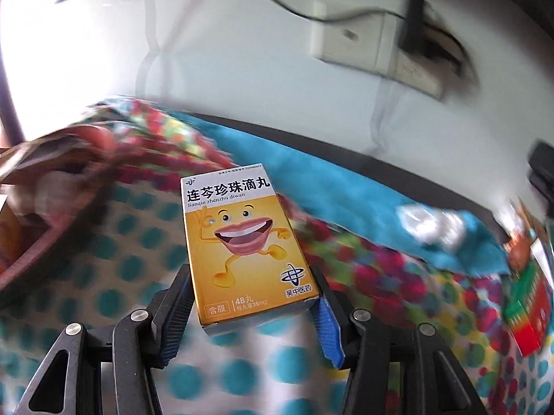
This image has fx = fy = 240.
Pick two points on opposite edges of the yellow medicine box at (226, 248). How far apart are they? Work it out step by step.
Real size: about 4.8 cm
Edge pixels: (189, 258), (292, 233)
Size in pixels = sqrt((292 - 189)^2 + (258 - 233)^2) = 106 px
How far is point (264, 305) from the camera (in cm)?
8.8
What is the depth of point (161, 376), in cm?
11.9
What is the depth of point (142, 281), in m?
0.171
